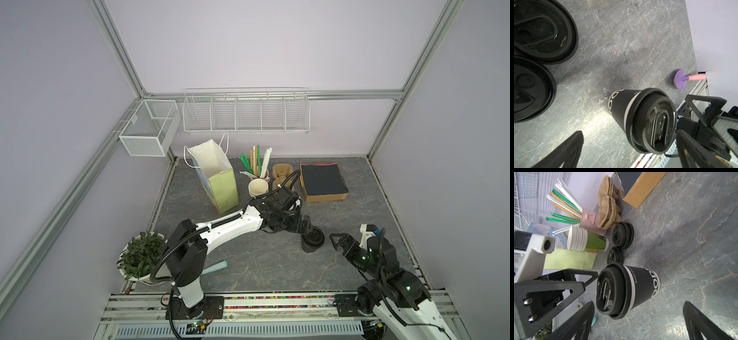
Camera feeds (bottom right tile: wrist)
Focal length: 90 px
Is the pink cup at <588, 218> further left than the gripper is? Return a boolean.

True

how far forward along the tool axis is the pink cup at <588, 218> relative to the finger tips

That'd be 14.3 inches.

